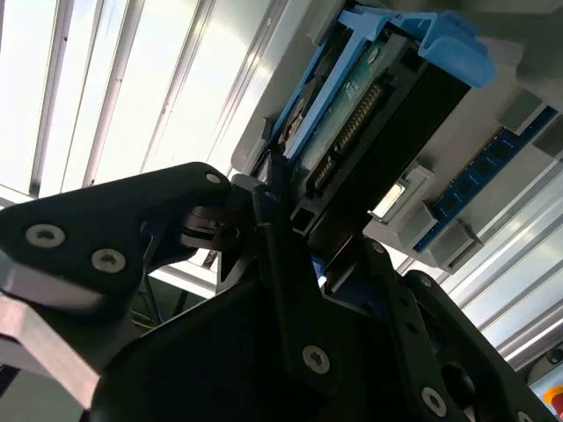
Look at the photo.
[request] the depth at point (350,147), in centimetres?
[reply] 10.1 cm
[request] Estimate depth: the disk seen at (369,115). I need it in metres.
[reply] 0.097 m
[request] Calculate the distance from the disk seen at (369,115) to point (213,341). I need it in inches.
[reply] 2.8 in
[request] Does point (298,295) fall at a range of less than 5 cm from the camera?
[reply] no
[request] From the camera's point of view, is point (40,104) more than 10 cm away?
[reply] yes
